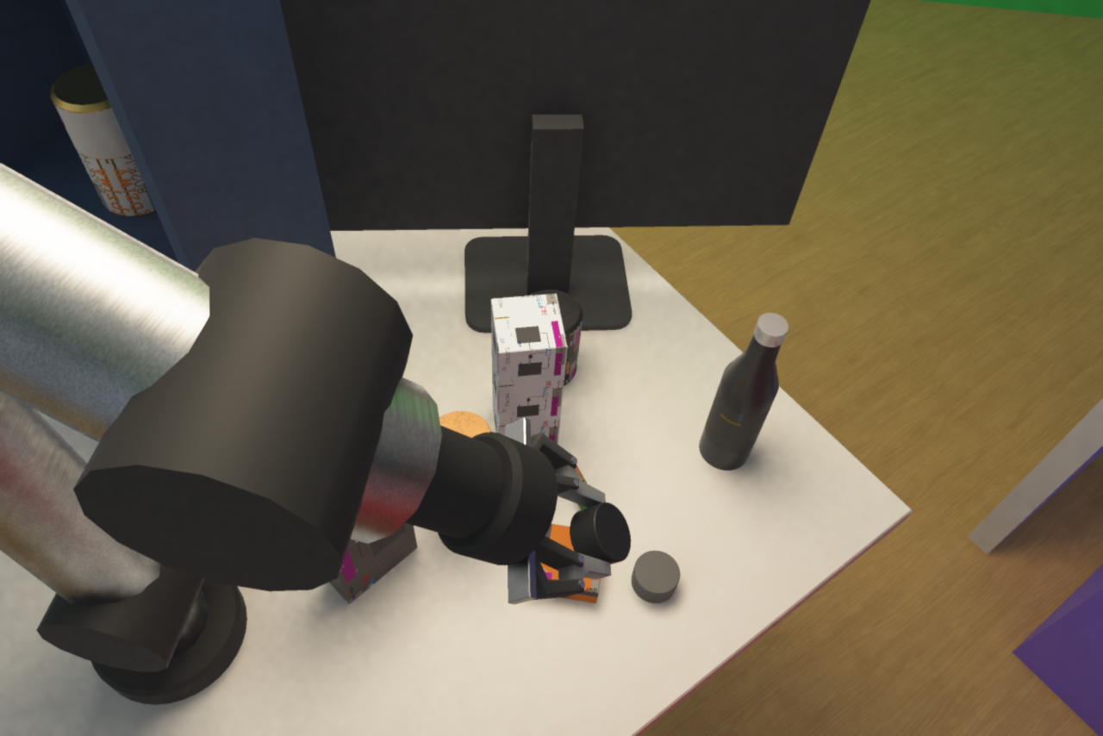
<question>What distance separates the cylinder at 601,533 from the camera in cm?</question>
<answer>Depth: 53.0 centimetres.</answer>
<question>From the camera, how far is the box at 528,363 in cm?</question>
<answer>Somewhere near 85.9 centimetres.</answer>
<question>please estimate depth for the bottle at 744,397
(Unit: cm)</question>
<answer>I'd say 89.0 centimetres.</answer>
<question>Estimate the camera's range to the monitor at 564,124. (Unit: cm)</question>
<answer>Its depth is about 92.8 centimetres.</answer>
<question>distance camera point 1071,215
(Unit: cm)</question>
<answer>That's 268.5 centimetres.</answer>
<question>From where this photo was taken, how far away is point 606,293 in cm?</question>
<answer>114.6 centimetres from the camera.</answer>
